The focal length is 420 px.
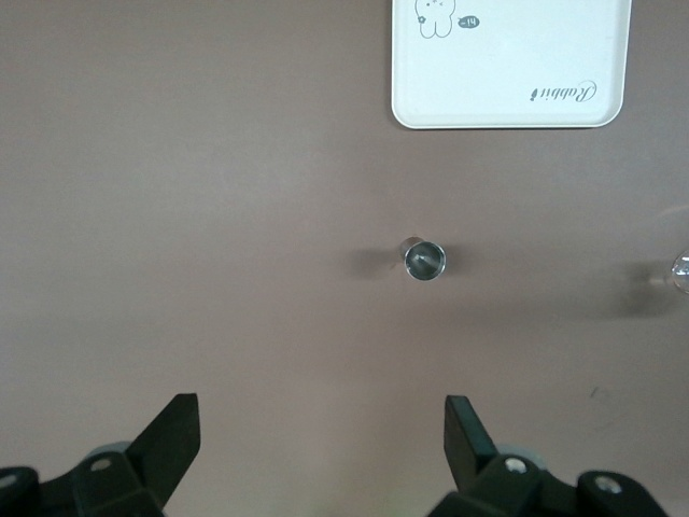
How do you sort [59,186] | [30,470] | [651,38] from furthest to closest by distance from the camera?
[59,186] > [651,38] > [30,470]

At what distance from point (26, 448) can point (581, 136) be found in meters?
0.99

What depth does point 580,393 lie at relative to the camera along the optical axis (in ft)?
2.05

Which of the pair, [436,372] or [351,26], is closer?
[351,26]

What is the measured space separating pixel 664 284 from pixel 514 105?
13.29 inches

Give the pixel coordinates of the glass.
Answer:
(680, 271)

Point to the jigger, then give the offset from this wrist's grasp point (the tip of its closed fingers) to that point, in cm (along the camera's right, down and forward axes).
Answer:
(423, 261), offset (10.1, -6.5, 33.6)

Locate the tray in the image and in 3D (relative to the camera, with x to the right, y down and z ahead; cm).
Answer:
(510, 61), at (22.1, -27.3, 56.3)

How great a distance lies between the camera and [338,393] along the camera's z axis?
64.6cm

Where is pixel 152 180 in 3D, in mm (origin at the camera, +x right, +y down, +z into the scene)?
(-289, -122, 614)

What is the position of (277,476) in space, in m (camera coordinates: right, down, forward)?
(-0.114, 0.345, 0.671)

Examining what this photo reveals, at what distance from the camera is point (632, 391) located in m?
0.62

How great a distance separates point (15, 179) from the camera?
62.4 cm

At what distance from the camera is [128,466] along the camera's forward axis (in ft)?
0.35

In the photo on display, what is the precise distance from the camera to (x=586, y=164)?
0.58m

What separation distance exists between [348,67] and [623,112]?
15.04 inches

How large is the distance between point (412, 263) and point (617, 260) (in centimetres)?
32.1

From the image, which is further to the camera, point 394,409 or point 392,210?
point 394,409

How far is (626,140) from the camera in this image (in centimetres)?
57.0

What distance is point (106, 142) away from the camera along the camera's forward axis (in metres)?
0.61
